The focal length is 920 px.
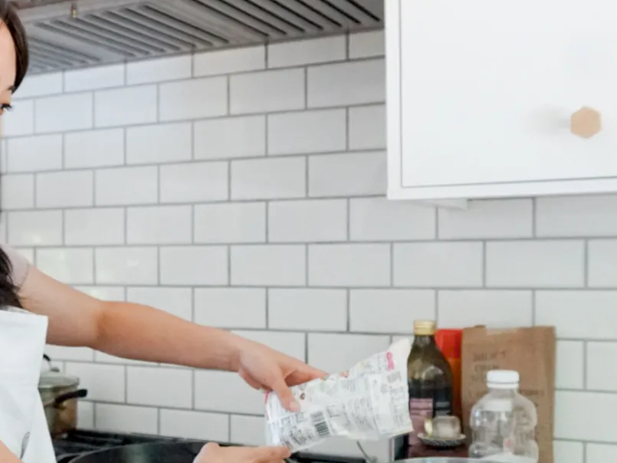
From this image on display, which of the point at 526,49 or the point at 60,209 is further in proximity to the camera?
the point at 60,209

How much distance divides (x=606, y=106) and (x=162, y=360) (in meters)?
0.78

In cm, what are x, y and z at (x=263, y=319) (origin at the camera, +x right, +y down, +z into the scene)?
(-10, 19, 200)

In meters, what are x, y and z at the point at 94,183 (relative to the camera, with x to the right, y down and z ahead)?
(-0.51, -0.12, 2.18)

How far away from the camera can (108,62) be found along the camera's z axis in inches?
84.2

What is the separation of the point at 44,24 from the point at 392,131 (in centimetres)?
75

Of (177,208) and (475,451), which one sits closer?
(475,451)

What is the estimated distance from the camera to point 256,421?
199 centimetres

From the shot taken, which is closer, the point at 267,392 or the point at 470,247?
the point at 267,392

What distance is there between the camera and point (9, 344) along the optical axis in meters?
1.13

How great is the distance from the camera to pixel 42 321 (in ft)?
3.93

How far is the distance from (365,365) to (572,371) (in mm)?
690

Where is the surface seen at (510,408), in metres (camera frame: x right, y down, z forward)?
(0.34, 0.30, 1.62)

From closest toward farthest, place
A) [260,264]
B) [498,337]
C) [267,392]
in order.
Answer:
[267,392] → [498,337] → [260,264]

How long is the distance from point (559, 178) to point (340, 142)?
60cm

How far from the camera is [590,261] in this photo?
69.0 inches

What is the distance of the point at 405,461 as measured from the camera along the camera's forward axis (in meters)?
1.43

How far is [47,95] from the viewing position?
224cm

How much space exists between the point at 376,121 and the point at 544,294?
47 cm

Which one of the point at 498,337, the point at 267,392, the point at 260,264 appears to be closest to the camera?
the point at 267,392

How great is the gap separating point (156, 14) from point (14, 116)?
0.69 meters

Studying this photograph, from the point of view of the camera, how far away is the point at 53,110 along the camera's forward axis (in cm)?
224

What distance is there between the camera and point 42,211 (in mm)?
2248
